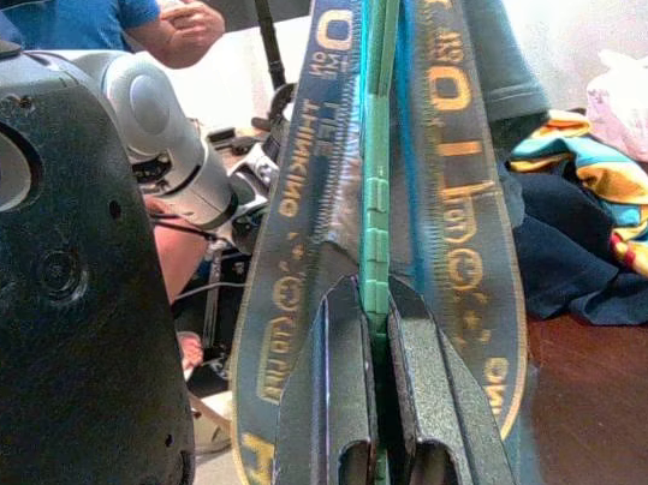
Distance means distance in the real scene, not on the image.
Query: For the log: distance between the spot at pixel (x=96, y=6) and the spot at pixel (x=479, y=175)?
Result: about 934 mm
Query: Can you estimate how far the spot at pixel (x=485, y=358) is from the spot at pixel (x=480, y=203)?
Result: about 40 mm
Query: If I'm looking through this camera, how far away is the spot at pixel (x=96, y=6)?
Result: about 847 mm
